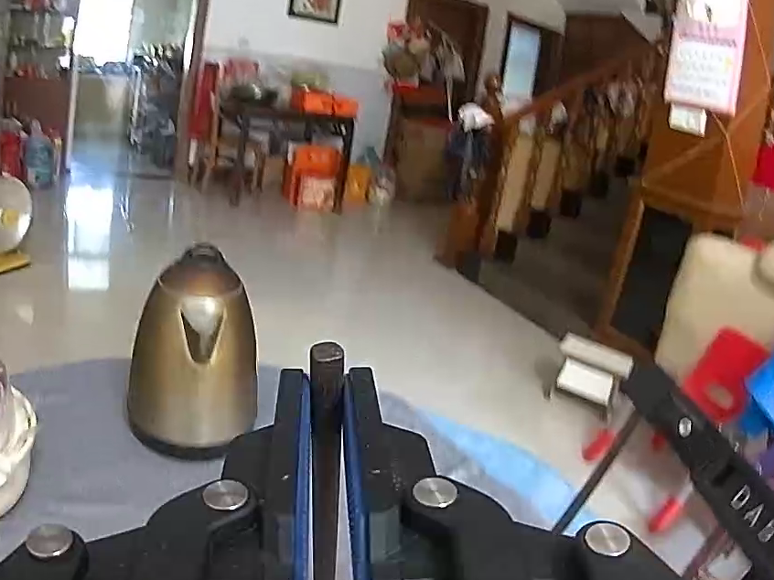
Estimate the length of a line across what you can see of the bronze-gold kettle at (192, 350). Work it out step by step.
Physical span ~ 13.9 cm
Edges: (132, 350), (256, 350)
Span in pixels = 256 - 132 = 124 px
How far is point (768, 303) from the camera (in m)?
1.385
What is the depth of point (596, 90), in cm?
341.1
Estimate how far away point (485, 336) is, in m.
2.567
